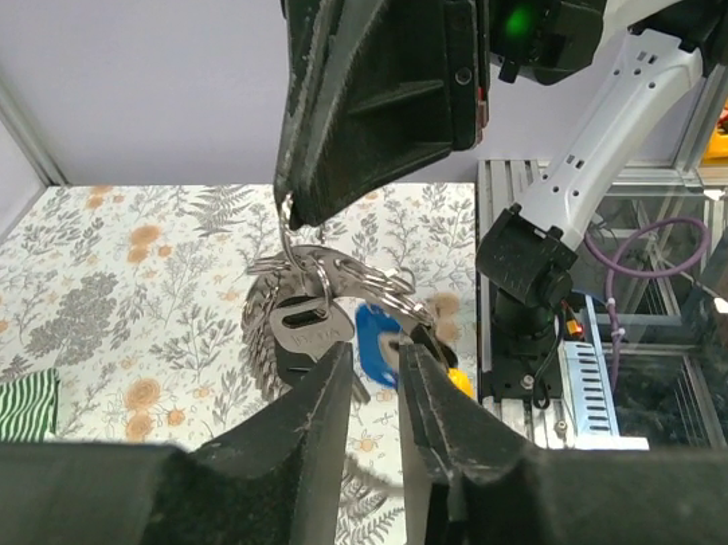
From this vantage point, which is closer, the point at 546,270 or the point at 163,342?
the point at 546,270

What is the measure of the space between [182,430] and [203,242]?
0.29 meters

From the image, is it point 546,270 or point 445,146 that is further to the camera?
point 546,270

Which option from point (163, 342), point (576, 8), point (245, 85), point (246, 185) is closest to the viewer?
point (576, 8)

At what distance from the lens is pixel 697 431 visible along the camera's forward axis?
1.580 feet

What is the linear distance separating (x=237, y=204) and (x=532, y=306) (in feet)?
1.58

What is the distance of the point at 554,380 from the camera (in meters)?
0.53

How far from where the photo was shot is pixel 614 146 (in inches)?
17.73

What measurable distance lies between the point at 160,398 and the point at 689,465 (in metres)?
0.61

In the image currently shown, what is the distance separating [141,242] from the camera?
76.8 centimetres

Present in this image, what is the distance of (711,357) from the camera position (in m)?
0.54

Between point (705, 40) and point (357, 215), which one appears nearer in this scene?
point (705, 40)

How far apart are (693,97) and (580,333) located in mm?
381

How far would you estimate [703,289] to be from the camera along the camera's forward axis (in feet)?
1.97

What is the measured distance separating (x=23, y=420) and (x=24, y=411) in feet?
0.04

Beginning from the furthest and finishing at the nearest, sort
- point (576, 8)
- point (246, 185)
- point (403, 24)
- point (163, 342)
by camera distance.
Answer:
point (246, 185)
point (163, 342)
point (576, 8)
point (403, 24)

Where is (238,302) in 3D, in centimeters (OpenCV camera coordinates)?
(-15.8, 3.9, 66.5)

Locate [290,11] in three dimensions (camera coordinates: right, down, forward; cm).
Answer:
(-2.2, -7.9, 16.1)

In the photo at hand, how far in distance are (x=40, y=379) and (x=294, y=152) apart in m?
0.60

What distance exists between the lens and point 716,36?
0.41 meters

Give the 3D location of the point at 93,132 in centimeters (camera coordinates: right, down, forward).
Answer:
(-44.0, -22.8, 86.7)

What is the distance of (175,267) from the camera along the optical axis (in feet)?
2.37

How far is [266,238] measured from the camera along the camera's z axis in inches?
29.32
